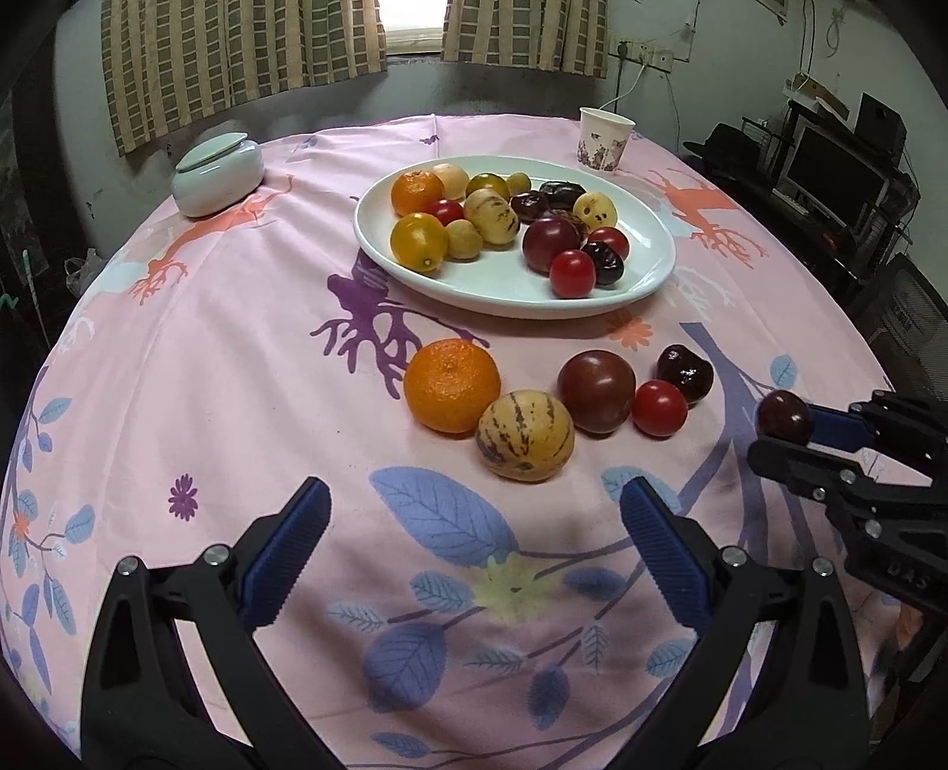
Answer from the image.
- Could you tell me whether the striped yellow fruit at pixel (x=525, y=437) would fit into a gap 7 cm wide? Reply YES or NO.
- YES
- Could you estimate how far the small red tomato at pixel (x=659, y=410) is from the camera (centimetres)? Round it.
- 17 cm.
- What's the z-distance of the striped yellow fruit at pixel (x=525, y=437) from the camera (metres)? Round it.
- The depth is 0.14 m.
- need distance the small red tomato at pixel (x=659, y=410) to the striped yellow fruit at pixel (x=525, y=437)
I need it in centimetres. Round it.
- Somewhere around 8 cm.
